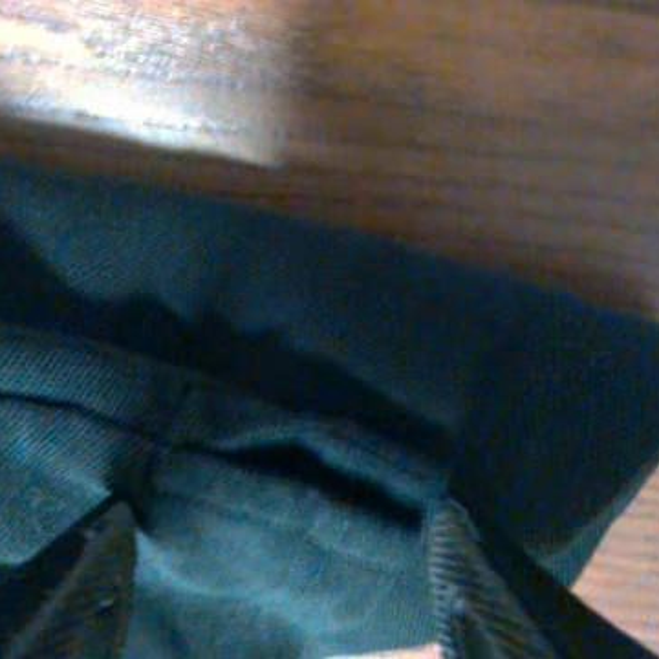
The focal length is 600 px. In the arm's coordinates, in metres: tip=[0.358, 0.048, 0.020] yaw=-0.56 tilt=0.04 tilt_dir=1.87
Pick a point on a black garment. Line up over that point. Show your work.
Black garment: pixel (15, 341)
Going straight down, the gripper lands at: (283, 529)
Error right in the image: about -0.040 m
Error up in the image: about 0.032 m
Image right, in the arm's axes = (cos(yaw), sin(yaw)) = (cos(-0.56), sin(-0.56)) = (0.847, -0.531)
Image up, in the arm's axes = (-sin(yaw), cos(yaw)) = (0.531, 0.847)
Move = error right * image right + error up * image up = -0.040 * (0.847, -0.531) + 0.032 * (0.531, 0.847) = (-0.017, 0.048) m
New position = tip + move = (0.358, 0.048) + (-0.017, 0.048) = (0.341, 0.096) m
Distance to move = sqrt((-0.017)^2 + 0.048^2) = 0.051 m
Already lined up (within 0.02 m)? 0.051 >= 0.02, so no
